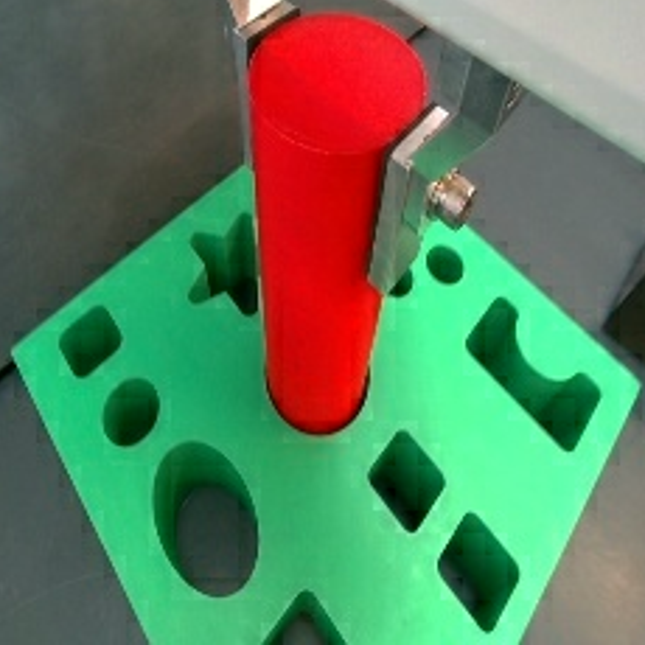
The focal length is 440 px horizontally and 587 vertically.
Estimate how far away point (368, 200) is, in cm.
12.1
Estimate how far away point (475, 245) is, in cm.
26.0
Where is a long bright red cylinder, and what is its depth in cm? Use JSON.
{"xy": [332, 96], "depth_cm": 11.9}
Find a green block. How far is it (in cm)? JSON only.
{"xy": [489, 422], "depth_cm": 21.2}
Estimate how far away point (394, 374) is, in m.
0.222
